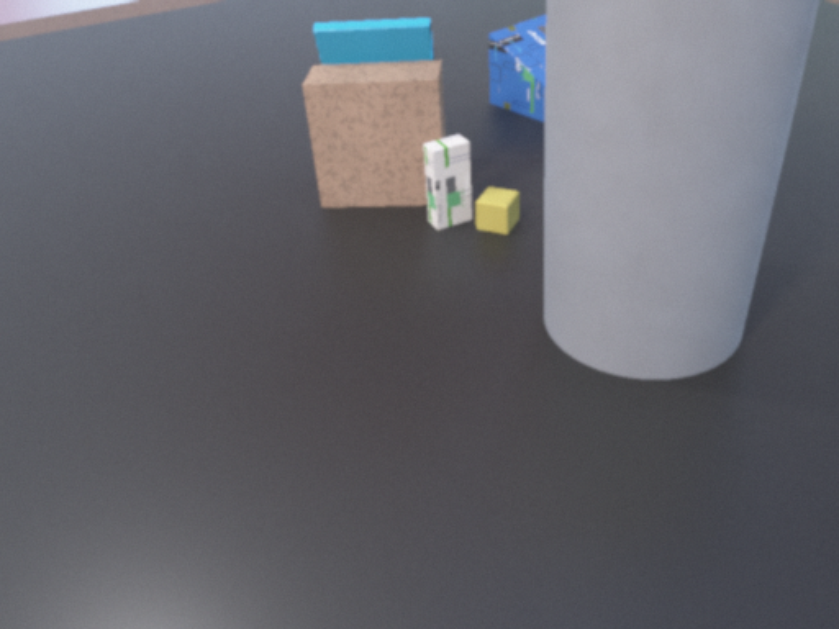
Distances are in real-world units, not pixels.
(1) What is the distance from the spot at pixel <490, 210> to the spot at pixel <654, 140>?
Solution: around 8 in
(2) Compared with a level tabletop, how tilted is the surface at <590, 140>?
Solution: around 89 degrees
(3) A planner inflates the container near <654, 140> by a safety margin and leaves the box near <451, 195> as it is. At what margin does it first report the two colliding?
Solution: around 4 in
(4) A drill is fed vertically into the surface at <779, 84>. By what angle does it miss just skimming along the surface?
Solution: around 1 degree
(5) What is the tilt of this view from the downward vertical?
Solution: around 54 degrees
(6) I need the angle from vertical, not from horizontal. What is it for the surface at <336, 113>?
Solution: around 0 degrees
